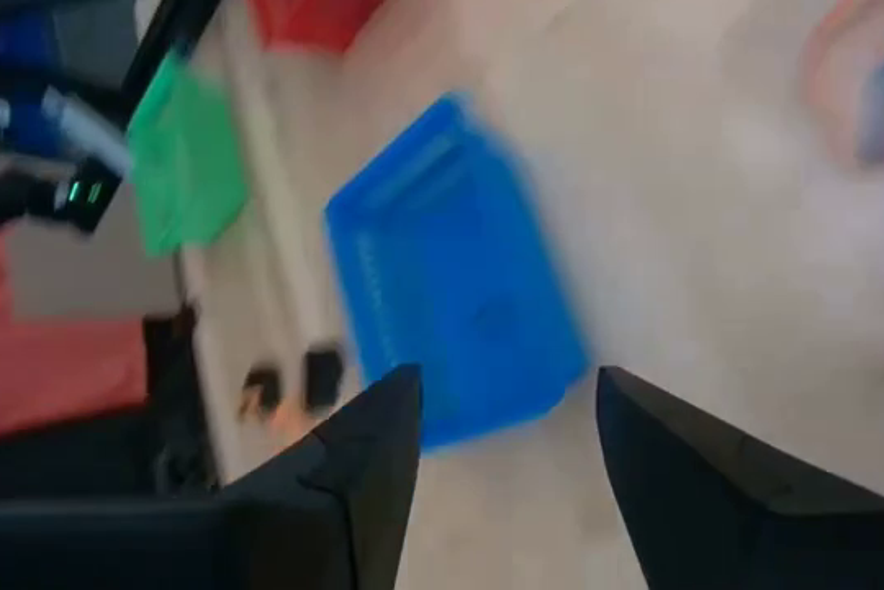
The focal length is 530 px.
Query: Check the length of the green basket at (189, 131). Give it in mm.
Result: 171
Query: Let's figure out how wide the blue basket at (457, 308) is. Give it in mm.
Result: 112
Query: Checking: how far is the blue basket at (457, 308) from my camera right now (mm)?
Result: 316
